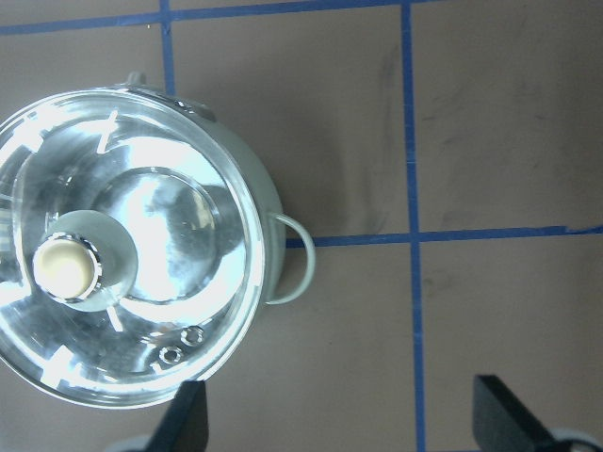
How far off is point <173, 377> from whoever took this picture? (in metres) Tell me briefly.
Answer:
Close to 0.345 meters.
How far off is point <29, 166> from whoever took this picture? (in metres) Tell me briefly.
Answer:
Close to 0.356 meters.
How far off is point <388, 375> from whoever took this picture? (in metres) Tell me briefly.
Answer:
Close to 0.462 meters.
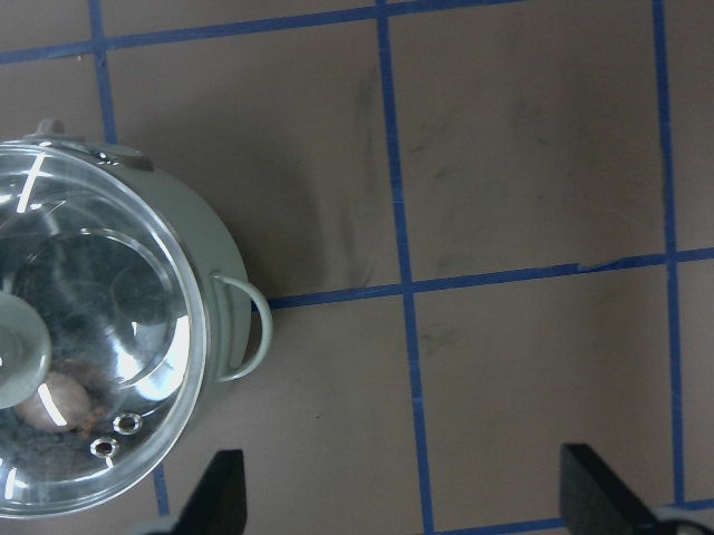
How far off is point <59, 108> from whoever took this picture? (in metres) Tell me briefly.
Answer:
Close to 0.440 meters.
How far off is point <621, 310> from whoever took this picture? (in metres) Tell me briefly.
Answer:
Close to 0.459 meters.
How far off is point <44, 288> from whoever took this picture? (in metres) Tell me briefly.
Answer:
Close to 0.414 meters.
